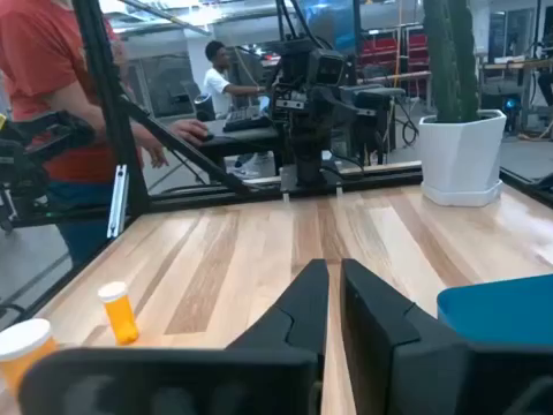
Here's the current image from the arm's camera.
Estimate how far from the lens the spot at <222, 34> is. [centimeters] Digits only. -> 351.8
Quick one: the spot at <154, 243> or the spot at <313, 250>, which is farther out from the camera? -> spot at <154, 243>
How much distance separates the camera from the spot at <461, 179>, in centimeters? Digits only. -> 56.9
